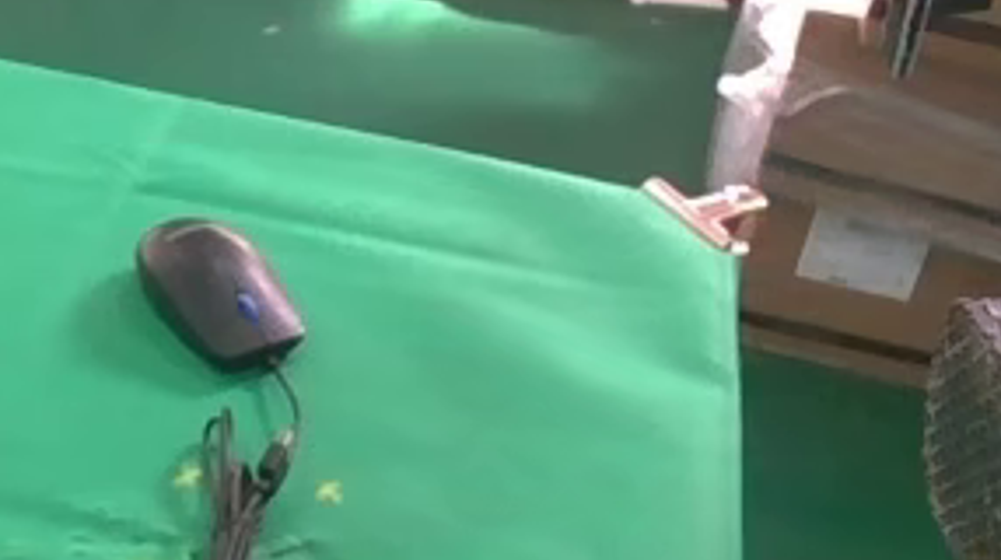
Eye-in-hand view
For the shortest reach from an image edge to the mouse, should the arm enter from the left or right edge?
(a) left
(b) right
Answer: a
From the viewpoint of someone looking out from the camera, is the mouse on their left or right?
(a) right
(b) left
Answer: b
